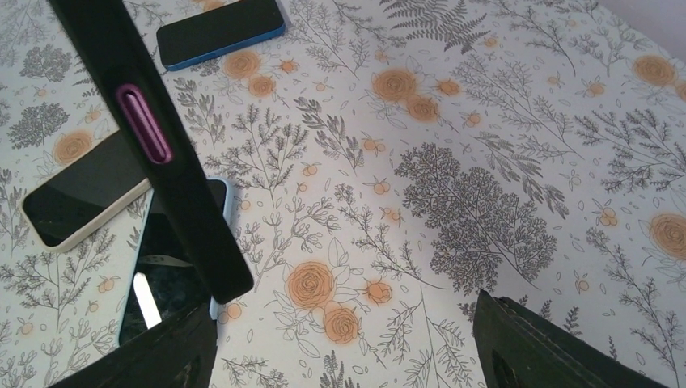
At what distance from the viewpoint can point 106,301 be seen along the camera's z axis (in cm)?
29.2

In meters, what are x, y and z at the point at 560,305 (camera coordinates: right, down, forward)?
(0.169, 0.084, 0.269)

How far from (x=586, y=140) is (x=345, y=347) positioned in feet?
0.955

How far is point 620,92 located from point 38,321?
1.888ft

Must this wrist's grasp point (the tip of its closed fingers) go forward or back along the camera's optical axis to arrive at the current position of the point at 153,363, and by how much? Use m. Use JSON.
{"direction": "back", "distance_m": 0.026}

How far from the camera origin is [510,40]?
1.250 ft

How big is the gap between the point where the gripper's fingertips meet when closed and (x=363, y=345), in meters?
0.189

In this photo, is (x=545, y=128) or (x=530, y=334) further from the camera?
(x=545, y=128)

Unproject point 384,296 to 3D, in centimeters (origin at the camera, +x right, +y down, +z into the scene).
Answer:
(3.2, 8.0, 28.0)

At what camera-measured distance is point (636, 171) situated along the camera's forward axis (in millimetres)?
310

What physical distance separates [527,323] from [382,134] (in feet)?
0.918

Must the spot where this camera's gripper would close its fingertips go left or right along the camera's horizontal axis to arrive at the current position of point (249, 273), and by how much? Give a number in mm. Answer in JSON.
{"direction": "left", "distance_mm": 28}

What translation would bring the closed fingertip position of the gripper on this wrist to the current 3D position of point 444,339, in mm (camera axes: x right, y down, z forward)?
(75, 75, 170)

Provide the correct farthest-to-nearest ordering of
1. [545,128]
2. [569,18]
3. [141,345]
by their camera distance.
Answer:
1. [569,18]
2. [545,128]
3. [141,345]

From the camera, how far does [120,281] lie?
0.298 metres

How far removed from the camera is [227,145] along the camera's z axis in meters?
0.348

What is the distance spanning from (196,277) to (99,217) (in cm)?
11.3

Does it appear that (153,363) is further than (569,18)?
No

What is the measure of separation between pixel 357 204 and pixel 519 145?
0.538 ft

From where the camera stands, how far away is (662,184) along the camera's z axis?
30.4cm

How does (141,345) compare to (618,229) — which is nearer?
(141,345)

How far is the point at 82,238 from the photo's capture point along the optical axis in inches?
12.25

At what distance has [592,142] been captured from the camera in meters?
0.324

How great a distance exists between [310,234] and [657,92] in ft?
1.212

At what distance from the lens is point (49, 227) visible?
0.310 meters

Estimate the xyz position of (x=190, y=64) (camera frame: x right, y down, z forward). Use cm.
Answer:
(-17.5, -15.1, 39.2)

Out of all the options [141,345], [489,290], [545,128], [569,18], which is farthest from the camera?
[569,18]
